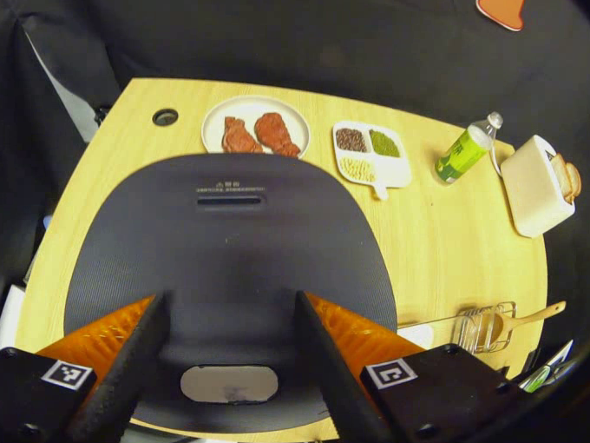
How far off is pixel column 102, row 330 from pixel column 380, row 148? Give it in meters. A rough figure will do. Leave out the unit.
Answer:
0.58
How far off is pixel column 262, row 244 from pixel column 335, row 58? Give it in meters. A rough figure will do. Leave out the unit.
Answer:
0.55
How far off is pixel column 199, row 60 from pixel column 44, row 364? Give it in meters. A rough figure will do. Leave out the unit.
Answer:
0.74
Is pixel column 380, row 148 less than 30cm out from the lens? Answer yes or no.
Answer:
No
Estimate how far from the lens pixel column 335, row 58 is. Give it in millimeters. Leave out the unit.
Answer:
519
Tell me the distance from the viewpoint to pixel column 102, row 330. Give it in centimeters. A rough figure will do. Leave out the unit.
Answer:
10
